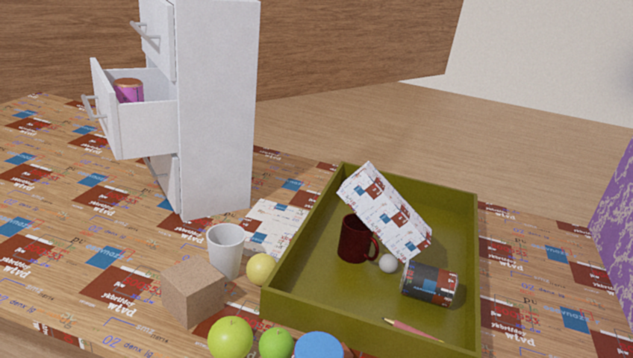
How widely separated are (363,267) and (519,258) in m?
0.42

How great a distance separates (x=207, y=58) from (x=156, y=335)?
55.8 cm

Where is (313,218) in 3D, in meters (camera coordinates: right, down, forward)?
(-0.008, 0.098, 1.090)

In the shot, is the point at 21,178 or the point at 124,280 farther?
the point at 21,178

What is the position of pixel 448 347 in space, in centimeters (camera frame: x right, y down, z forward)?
(22.4, 28.6, 75.5)

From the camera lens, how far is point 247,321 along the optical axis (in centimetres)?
85.0

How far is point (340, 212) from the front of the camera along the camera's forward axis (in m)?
1.22

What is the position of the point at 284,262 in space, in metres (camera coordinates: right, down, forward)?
(-0.065, 0.171, 0.916)

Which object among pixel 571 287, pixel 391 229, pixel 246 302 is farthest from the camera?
pixel 571 287

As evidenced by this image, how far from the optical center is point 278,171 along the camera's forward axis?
1391 millimetres

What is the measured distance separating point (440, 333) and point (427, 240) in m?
0.19

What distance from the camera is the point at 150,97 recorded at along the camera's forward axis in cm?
118.3

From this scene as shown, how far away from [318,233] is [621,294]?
0.72 metres

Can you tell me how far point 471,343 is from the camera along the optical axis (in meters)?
0.80

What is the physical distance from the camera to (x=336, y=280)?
974 mm

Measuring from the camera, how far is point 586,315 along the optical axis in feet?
3.20

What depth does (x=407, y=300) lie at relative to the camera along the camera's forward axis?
3.108ft

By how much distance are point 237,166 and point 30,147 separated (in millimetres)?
707

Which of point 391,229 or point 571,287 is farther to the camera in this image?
point 571,287

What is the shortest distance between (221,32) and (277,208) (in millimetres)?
461

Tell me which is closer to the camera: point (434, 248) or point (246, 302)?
point (246, 302)

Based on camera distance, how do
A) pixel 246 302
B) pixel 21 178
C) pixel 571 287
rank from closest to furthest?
pixel 246 302 < pixel 571 287 < pixel 21 178

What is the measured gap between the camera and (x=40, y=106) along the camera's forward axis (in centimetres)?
161.0
